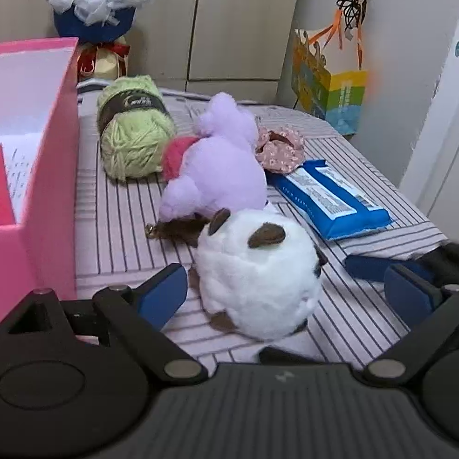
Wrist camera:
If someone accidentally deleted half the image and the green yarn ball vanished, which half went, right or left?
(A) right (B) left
B
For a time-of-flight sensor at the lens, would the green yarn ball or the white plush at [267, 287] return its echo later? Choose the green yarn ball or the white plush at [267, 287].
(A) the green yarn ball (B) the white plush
A
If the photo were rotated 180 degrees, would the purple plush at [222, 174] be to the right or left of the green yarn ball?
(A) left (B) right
A
